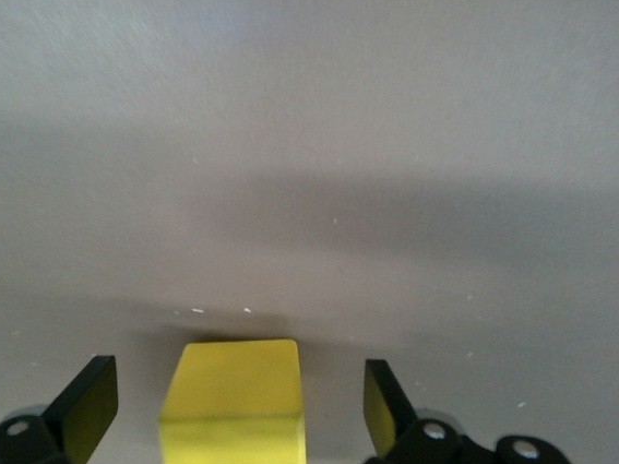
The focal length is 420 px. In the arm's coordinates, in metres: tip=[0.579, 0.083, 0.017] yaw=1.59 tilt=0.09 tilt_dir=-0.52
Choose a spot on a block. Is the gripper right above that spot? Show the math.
Block: at (235, 409)
Spot straight below the gripper: (244, 369)
Gap right in the picture ≈ -0.001 m
Gap up in the picture ≈ -0.002 m
Picture right, in the arm's axes = (cos(yaw), sin(yaw)) = (cos(1.59), sin(1.59)) = (-0.019, 1.000)
Picture up, in the arm's axes = (-sin(yaw), cos(yaw)) = (-1.000, -0.019)
Move = gap right × picture right + gap up × picture up = -0.001 × (-0.019, 1.000) + (-0.002) × (-1.000, -0.019) = (0.002, -0.001) m
Goal = tip + move = (0.579, 0.083) + (0.002, -0.001) = (0.581, 0.082) m
Distance to move = √(0.002² + (-0.001)²) = 0.002 m
Lined up (within 0.02 m)? 0.002 < 0.02, so yes
